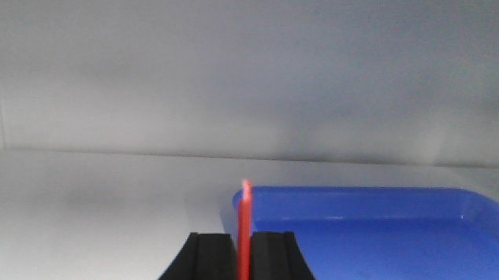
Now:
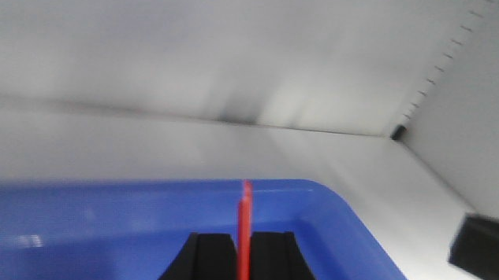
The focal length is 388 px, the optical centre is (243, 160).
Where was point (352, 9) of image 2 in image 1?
[475, 71]
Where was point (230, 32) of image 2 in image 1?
[385, 102]
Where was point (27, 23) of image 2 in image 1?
[269, 116]
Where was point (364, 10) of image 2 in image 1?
[485, 70]
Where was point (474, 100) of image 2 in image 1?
out of view
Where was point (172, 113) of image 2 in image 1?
[349, 164]
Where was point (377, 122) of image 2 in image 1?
out of view
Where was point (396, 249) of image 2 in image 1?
out of view
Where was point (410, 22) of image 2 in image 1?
out of view
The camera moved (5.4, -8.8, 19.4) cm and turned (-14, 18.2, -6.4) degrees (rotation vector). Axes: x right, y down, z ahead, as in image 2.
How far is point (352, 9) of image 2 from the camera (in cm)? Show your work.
Match in image 1: (475, 71)
Lens distortion: small
With the camera's turn undone = (475, 71) rotated by (14, -18.2, 6.4) degrees = (354, 2)
Shift in y = 2 - 9 = -7 px, too small to triangulate
Depth ≈ 43.4 cm
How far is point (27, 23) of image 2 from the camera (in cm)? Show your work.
Match in image 1: (269, 116)
Lens distortion: small
With the camera's turn undone = (269, 116) rotated by (14, -18.2, 6.4) degrees = (152, 8)
Shift in x = 152 - 27 = 125 px
Pixels from centre = 152 - 243 = -91 px
Depth = (focal length · move right - pixels from centre · move ahead) / shift = (388 · 5.4 - (-91) · 19.4) / 125 = (2095.2 - (-1765.4)) / 125 = 3860.6 / 125 = 30.9 cm
